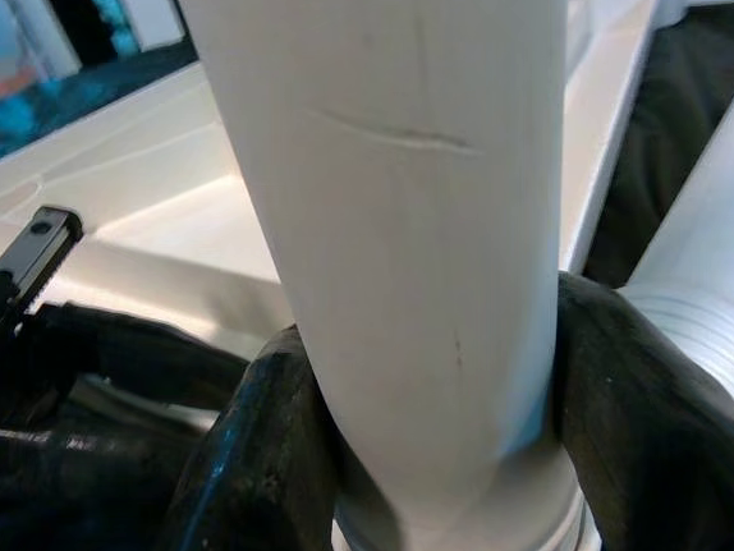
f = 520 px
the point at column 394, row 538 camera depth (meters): 0.079
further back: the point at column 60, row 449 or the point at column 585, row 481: point at column 60, row 449
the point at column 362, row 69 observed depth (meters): 0.050
